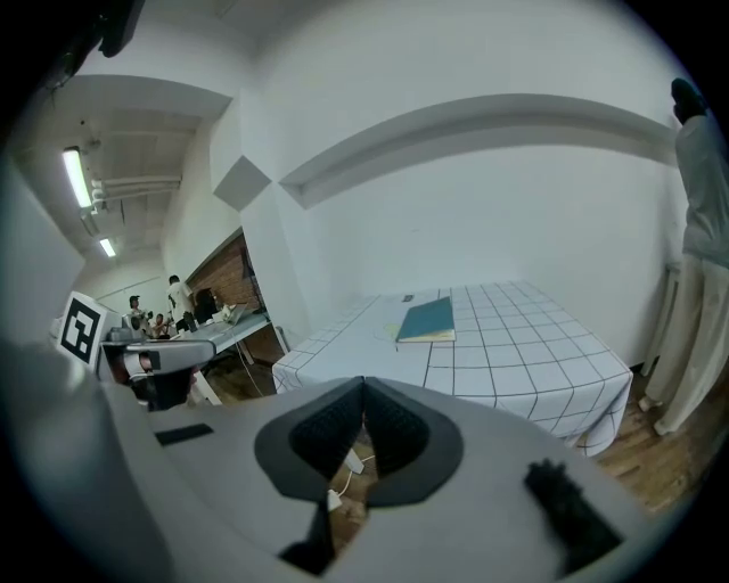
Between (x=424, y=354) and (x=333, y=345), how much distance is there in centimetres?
26.2

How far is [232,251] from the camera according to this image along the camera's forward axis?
1.373m

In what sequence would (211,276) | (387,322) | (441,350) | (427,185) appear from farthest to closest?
(211,276) → (427,185) → (387,322) → (441,350)

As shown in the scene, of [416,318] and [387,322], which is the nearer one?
[416,318]

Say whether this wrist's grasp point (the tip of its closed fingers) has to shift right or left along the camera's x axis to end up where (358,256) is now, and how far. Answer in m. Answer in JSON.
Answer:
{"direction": "left", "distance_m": 0.040}

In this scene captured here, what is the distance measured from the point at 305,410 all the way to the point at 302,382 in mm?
390

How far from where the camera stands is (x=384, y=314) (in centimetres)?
63.1

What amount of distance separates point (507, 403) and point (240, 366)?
8.626 feet

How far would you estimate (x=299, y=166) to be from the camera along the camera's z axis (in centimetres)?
67.3

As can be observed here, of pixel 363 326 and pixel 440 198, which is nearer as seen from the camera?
pixel 363 326

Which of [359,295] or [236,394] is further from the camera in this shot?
[236,394]

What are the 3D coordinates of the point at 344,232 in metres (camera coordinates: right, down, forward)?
(-0.118, -0.311, 0.867)

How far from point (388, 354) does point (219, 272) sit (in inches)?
85.73

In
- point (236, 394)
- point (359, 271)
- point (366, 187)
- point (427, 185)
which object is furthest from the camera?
point (236, 394)

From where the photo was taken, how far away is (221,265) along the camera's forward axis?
5.087ft

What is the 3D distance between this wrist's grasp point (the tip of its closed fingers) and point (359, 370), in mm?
279

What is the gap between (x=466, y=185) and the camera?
0.577 metres

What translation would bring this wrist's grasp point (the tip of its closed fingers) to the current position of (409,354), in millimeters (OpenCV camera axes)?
(103, 89, 267)

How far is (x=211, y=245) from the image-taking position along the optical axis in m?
1.303

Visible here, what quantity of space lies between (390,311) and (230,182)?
1074mm

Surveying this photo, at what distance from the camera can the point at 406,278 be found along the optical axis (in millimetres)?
815

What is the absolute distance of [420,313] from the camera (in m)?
0.529

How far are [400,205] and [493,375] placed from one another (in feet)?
2.347

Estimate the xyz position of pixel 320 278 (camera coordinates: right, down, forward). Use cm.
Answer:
(-27.8, -8.3, 100.3)

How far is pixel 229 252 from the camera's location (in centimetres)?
140.5

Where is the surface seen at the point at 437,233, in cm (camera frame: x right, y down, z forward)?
(30.6, -25.3, 69.2)

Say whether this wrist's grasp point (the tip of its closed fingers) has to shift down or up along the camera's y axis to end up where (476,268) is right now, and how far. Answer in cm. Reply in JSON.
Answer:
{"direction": "up", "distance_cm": 15.8}
